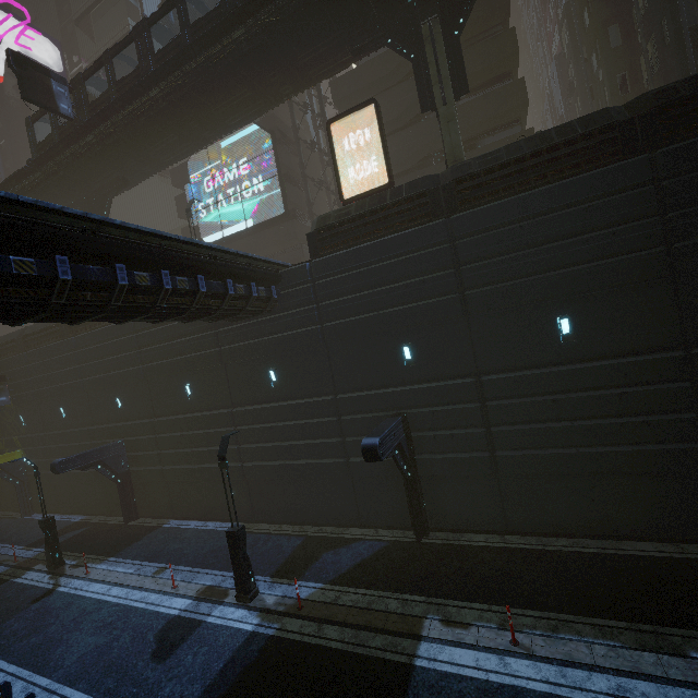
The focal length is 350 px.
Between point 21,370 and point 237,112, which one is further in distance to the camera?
point 21,370

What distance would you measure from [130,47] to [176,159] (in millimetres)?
29347

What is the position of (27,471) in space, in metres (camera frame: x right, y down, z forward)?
(-24.37, 9.31, 26.48)

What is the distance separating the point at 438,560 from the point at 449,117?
1780 centimetres

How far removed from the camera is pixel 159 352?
19469 millimetres

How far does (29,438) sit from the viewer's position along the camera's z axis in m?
25.8

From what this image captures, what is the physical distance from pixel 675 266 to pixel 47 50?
215 ft

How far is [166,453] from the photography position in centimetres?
1994

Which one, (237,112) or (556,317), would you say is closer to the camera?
(556,317)

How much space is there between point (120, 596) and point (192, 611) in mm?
4025

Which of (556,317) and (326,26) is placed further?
(326,26)

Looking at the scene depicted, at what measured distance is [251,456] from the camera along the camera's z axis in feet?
57.2

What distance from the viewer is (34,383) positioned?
24938mm

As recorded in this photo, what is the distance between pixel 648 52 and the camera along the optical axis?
1897 centimetres

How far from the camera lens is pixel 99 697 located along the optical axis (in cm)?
930

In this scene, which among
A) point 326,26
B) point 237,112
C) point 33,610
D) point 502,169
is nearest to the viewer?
point 502,169

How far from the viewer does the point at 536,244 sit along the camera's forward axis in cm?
1182

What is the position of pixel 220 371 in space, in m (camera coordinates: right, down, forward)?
(-6.63, 1.16, 18.06)

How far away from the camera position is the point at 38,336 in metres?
25.4

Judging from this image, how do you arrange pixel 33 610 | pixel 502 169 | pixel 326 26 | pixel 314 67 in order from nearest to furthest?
1. pixel 502 169
2. pixel 33 610
3. pixel 326 26
4. pixel 314 67

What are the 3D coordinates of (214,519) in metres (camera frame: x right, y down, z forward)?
(-7.39, 9.37, 19.16)

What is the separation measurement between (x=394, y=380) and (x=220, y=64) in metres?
18.1

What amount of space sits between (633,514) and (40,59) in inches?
2671
